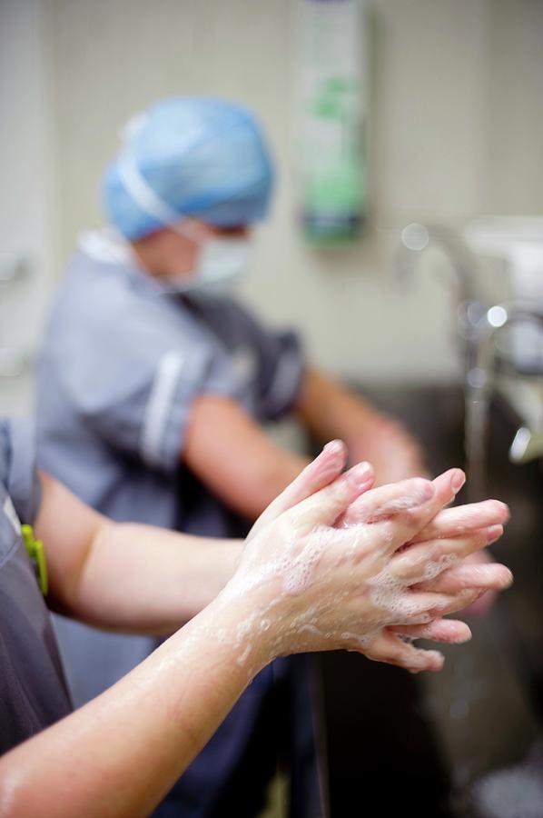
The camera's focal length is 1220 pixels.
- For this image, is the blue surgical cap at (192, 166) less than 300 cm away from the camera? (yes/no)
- yes
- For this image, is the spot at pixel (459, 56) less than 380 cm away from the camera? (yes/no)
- yes
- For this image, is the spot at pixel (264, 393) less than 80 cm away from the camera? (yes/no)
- no
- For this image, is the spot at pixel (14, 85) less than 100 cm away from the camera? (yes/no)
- no
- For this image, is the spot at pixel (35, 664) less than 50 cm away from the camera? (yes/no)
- no
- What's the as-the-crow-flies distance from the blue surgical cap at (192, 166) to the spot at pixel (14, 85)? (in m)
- They're about 0.744 m apart.
